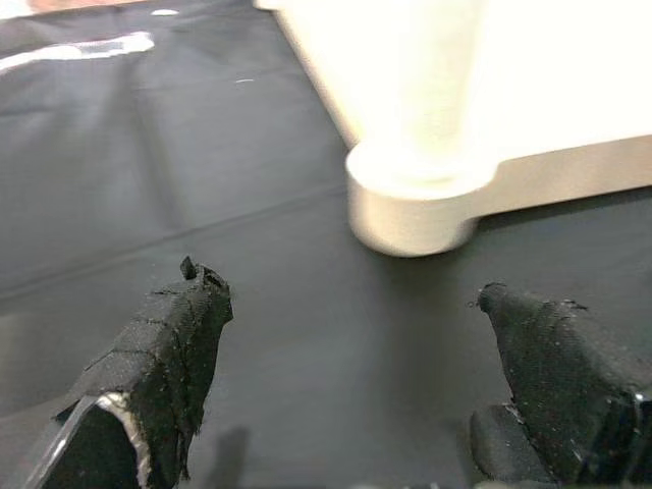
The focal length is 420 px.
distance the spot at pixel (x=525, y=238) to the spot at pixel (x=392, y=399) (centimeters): 11.0
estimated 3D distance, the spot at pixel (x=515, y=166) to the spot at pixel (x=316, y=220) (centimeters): 10.3
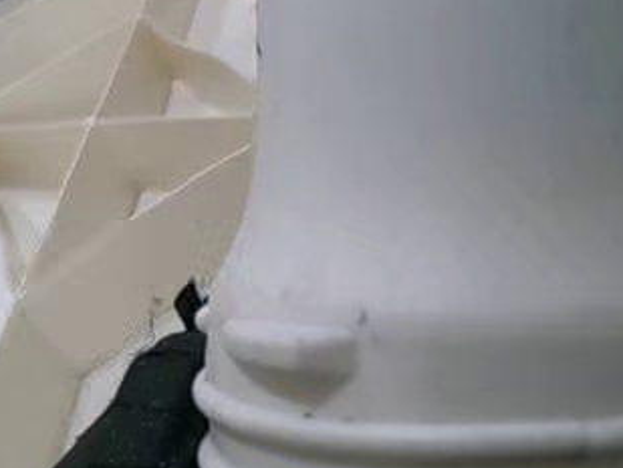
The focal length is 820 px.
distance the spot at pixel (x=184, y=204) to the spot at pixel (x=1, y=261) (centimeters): 8.8
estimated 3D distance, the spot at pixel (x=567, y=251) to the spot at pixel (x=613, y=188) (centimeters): 0.6
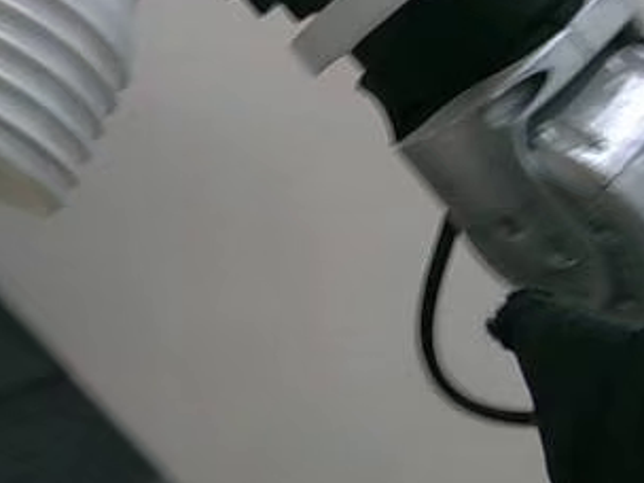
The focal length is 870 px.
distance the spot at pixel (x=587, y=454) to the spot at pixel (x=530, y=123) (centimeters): 11.3
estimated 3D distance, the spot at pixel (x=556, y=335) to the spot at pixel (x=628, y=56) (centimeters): 12.2
